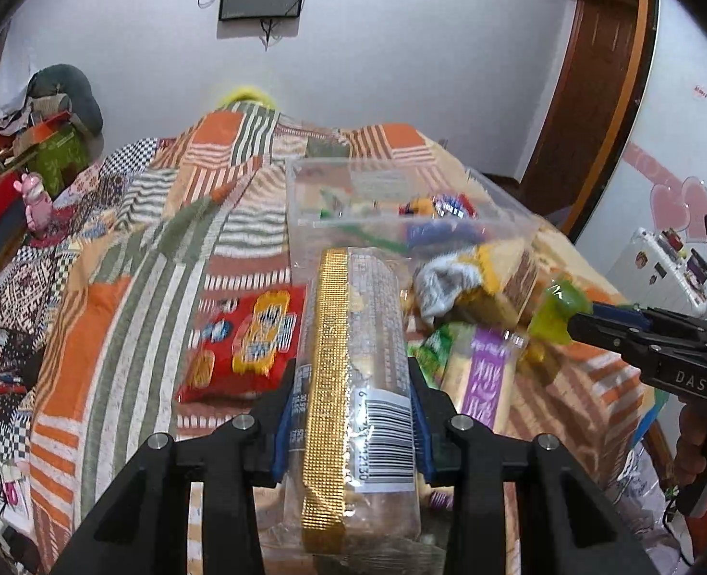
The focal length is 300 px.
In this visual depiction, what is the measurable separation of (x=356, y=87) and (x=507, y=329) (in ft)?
5.428

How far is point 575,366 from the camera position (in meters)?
0.194

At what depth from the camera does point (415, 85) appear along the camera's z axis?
144.2cm

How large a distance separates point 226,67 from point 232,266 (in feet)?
4.785

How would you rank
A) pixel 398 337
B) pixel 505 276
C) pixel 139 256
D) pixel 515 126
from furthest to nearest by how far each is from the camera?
pixel 515 126, pixel 139 256, pixel 505 276, pixel 398 337

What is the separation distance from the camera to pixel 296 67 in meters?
1.216

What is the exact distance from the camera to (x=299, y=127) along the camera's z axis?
30.91 inches

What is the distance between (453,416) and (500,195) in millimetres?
319

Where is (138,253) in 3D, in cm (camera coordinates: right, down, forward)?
(-26.8, -4.3, 29.6)

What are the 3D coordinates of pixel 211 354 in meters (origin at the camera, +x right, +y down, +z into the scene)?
(-0.096, 0.044, 0.179)

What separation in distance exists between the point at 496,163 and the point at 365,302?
244.4 cm

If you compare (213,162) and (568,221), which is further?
(568,221)

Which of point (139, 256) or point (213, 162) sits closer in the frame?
point (139, 256)

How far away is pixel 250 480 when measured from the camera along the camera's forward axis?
6.1cm

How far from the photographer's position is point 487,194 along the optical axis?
0.334 meters

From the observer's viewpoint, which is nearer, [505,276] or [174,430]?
[174,430]

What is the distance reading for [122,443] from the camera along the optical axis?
0.137m

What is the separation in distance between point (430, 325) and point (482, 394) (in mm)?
85

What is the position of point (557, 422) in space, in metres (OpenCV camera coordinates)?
(0.148, 0.098, 0.161)

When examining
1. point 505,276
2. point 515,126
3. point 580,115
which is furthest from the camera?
point 515,126

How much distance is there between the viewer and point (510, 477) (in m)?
0.061

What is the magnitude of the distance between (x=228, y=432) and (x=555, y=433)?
207mm

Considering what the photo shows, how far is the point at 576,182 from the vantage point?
1547 millimetres
